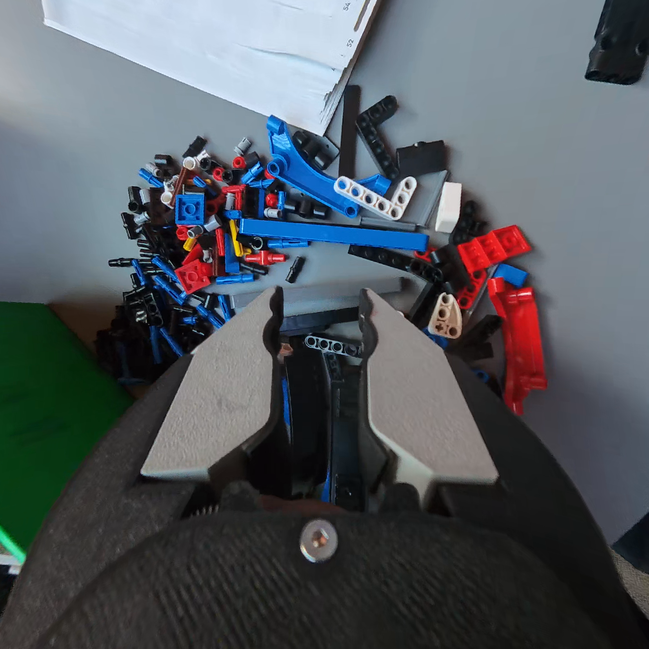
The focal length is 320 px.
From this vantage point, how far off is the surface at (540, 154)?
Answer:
16.4 cm
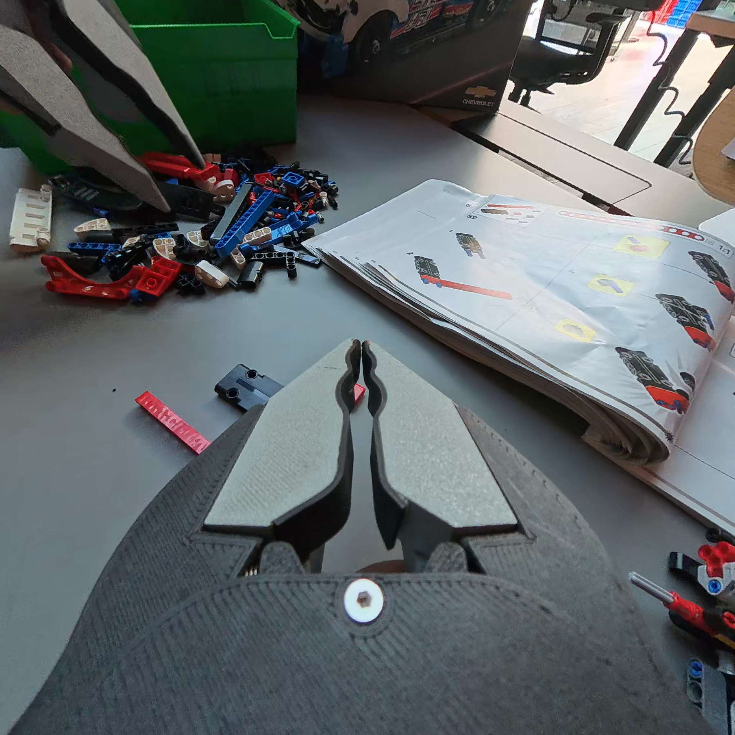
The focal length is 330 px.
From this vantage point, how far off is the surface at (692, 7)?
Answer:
343.6 cm
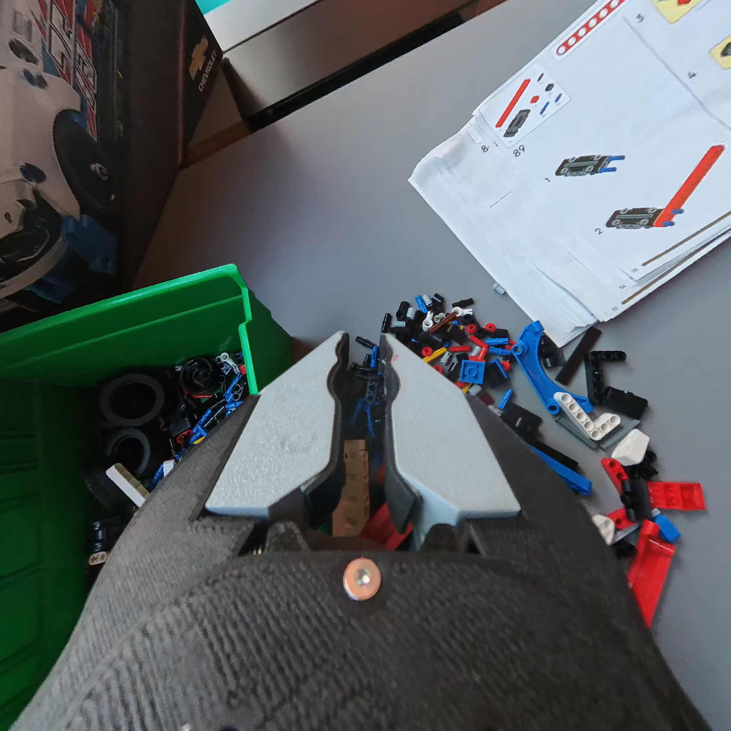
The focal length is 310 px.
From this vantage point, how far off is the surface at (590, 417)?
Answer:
21.9 cm
